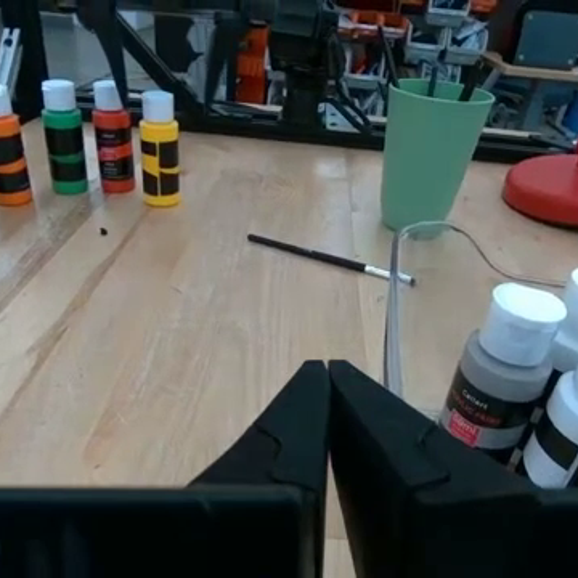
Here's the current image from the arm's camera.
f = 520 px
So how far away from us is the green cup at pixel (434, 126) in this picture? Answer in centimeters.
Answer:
About 41.9cm
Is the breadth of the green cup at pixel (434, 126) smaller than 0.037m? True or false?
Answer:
False
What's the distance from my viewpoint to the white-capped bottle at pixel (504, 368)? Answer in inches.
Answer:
About 7.9in
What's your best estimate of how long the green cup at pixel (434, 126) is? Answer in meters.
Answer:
About 0.121m
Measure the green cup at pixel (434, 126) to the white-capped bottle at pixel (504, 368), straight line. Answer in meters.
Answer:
About 0.276m
